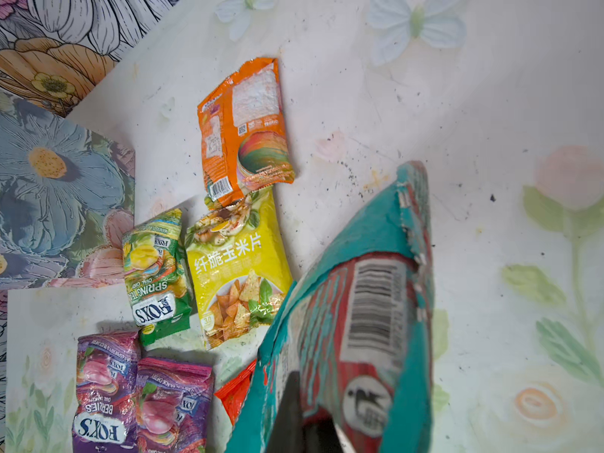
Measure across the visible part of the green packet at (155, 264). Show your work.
Real span: about 14.2 cm
Endpoints: (148, 221), (167, 335)
Span in pixels = sqrt((167 - 148)^2 + (335 - 221)^2) = 116 px
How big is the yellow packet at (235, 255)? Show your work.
Real span: about 13.4 cm
Endpoints: (224, 208), (252, 327)
Span in pixels = sqrt((252 - 224)^2 + (327 - 208)^2) = 122 px
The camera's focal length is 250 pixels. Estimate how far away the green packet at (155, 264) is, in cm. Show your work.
Depth = focal length * real span / span in pixels = 250 * 14.2 / 116 = 30.6 cm
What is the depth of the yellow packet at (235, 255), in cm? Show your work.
Depth = focal length * real span / span in pixels = 250 * 13.4 / 122 = 27.5 cm
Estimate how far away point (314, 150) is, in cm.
28.6
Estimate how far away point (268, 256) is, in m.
0.260
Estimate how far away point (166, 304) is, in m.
0.319
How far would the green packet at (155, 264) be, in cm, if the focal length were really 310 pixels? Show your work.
Depth = focal length * real span / span in pixels = 310 * 14.2 / 116 = 37.9 cm
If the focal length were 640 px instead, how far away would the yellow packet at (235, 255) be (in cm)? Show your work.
Depth = focal length * real span / span in pixels = 640 * 13.4 / 122 = 70.3 cm
